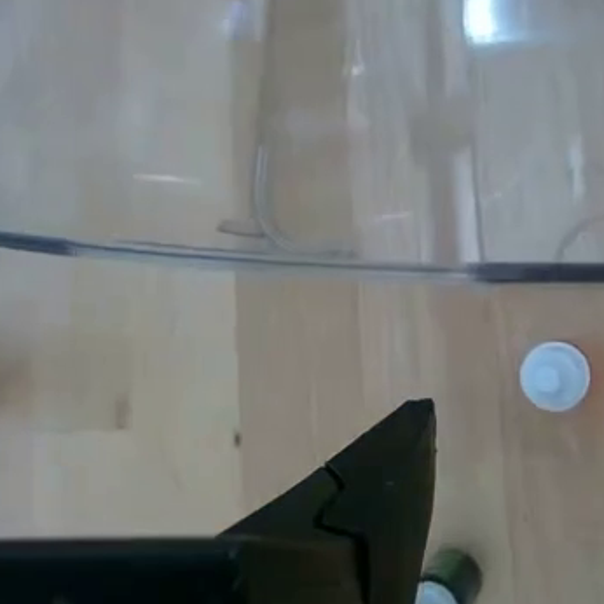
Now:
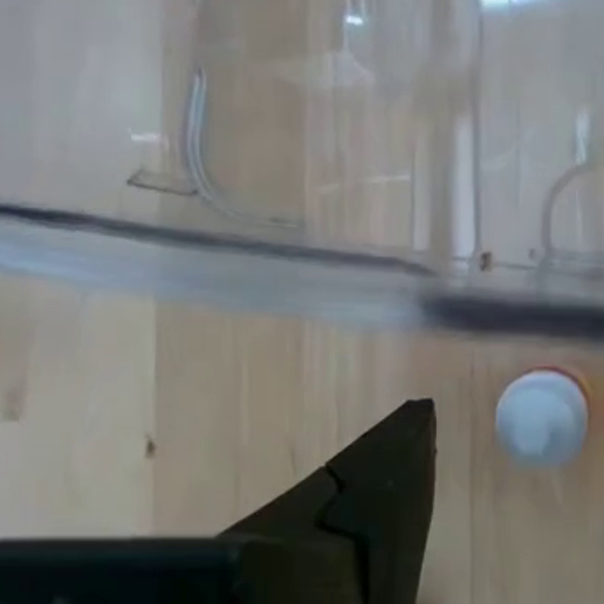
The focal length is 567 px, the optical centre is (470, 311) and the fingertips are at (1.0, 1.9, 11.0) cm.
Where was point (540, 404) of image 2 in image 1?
[551, 362]
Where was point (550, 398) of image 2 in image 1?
[560, 357]
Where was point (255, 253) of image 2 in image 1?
[312, 265]
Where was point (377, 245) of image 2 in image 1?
[409, 262]
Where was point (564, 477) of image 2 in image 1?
[578, 437]
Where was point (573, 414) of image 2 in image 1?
[579, 370]
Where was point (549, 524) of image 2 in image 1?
[567, 473]
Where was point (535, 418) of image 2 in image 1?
[547, 372]
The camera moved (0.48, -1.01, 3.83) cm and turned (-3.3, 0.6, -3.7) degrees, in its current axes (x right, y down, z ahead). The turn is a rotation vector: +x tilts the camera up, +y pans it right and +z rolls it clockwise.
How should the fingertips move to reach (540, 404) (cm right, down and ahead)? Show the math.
Match in image 1: (551, 362)
Lens distortion: small
With the camera's turn undone = (551, 362) rotated by (3.3, -0.6, 3.7) degrees = (542, 334)
Disparity in y = 334 - 404 = -70 px
Pixels from centre = 334 - 311 = 23 px
Depth = (focal length * move down - pixels from centre * move ahead) / disparity = (567 * (-1.01) - 23 * 3.83) / (-70) = (-572.67 - 88.09) / (-70) = -660.76 / (-70) = 9.4 cm
Right of the camera = (x - centre x) * depth / focal length = (540 - 470) * 9.4 / 567 = 1.2 cm
Down from the camera = (y - centre y) * depth / focal length = (404 - 311) * 9.4 / 567 = 1.5 cm
From the fingertips = (right, down, depth) - fingertips = (1.2, 1.5, 9.4) - (1.0, 1.9, 11.0) = (0.2, -0.4, -1.6) cm
Would the fingertips close on that exact spot? yes
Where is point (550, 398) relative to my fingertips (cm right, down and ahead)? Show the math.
Match in image 1: (560, 357)
Lens distortion: small
With the camera's turn undone = (560, 357) rotated by (3.3, -0.6, 3.7) degrees = (552, 330)
Disparity in y = 330 - 398 = -68 px
Pixels from centre = 330 - 311 = 19 px
Depth = (focal length * move down - pixels from centre * move ahead) / disparity = (567 * (-1.01) - 19 * 3.83) / (-68) = (-572.67 - 72.77) / (-68) = -645.44 / (-68) = 9.5 cm
Right of the camera = (x - centre x) * depth / focal length = (550 - 470) * 9.5 / 567 = 1.3 cm
Down from the camera = (y - centre y) * depth / focal length = (398 - 311) * 9.5 / 567 = 1.5 cm
From the fingertips = (right, down, depth) - fingertips = (1.3, 1.5, 9.5) - (1.0, 1.9, 11.0) = (0.3, -0.4, -1.5) cm
Would the fingertips close on that exact spot? yes
